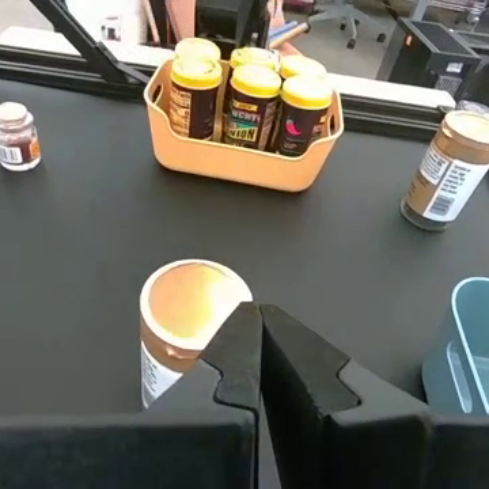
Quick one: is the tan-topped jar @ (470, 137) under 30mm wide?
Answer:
No.
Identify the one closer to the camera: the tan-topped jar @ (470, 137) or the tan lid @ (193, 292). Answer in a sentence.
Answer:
The nearer one is the tan lid.
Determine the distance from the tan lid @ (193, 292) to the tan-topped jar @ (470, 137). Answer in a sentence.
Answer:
The distance is about 322mm.
